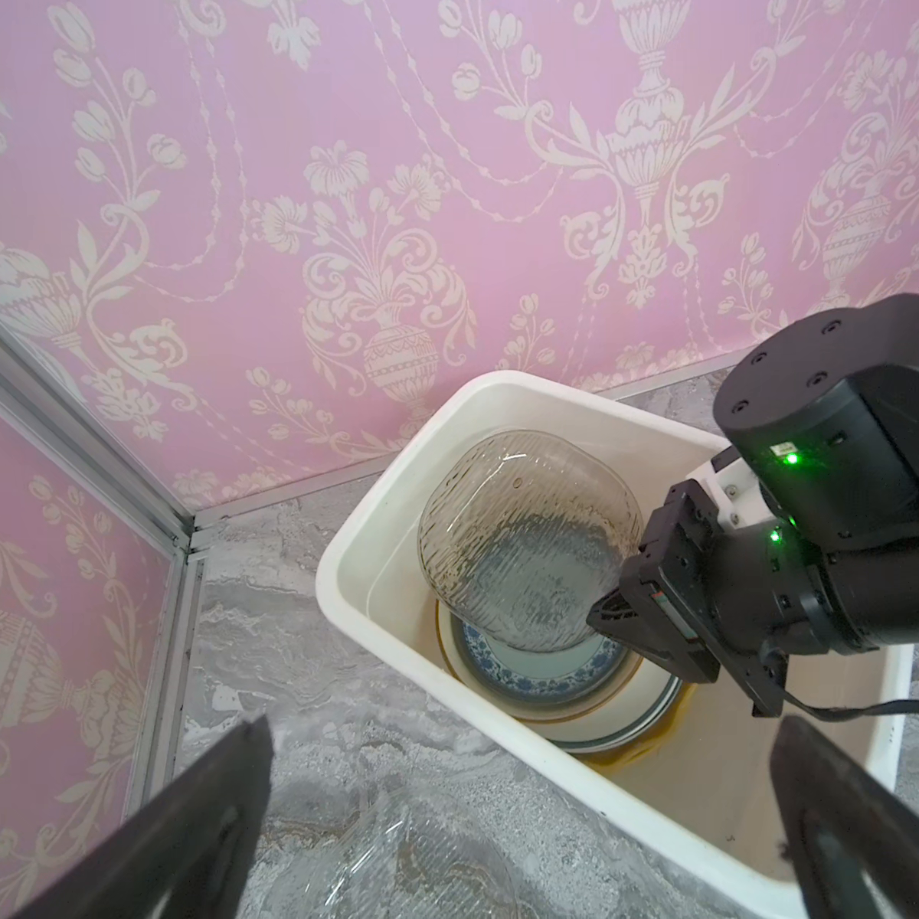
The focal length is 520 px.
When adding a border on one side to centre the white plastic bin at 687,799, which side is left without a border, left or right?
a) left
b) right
a) left
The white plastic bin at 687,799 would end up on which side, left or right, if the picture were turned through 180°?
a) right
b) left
b) left
